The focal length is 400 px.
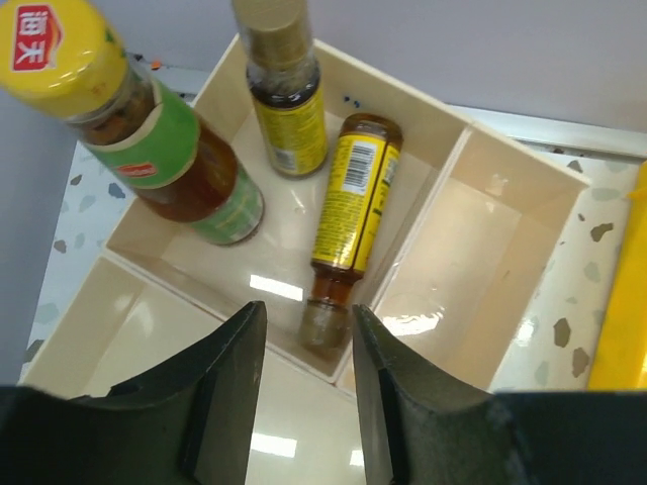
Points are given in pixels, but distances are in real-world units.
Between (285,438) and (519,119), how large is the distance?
0.30 metres

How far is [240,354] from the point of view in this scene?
0.332ft

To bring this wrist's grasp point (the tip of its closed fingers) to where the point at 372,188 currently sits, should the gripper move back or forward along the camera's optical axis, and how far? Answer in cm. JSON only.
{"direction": "forward", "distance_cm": 10.1}

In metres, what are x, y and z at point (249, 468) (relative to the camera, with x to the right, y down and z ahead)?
(-0.055, 0.151, 0.266)

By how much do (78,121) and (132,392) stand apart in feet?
0.28

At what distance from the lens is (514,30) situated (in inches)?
9.15

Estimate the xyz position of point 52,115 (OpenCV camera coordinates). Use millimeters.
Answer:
(-78, -36, 109)

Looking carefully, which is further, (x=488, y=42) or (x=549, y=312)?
(x=549, y=312)

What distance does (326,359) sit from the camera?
242 millimetres

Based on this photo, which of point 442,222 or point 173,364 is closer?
point 173,364

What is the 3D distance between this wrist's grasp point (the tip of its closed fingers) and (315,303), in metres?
0.10

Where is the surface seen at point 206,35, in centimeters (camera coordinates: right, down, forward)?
(-9.1, -15.4, 28.7)

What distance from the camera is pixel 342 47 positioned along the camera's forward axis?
276mm

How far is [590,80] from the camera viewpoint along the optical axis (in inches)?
10.39

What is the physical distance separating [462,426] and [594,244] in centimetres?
30.8

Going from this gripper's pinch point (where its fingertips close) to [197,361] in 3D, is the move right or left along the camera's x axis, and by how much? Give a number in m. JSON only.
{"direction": "left", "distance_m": 0.022}

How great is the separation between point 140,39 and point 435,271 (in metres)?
0.29

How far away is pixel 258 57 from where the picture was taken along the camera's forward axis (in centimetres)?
15.9

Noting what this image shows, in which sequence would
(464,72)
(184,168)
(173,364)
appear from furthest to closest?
(464,72)
(184,168)
(173,364)

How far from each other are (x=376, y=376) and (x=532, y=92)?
288mm

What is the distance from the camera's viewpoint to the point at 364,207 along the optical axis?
248mm

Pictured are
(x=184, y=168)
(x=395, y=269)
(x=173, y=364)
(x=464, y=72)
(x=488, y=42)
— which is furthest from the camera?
(x=464, y=72)

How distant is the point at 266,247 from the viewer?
0.28 meters

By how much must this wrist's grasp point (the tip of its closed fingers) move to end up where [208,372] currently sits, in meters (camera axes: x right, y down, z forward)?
(-0.017, 0.002, -0.066)

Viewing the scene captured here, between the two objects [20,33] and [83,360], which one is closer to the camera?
[20,33]

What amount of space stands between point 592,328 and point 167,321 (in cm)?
30.4

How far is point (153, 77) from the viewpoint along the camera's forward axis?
137 millimetres
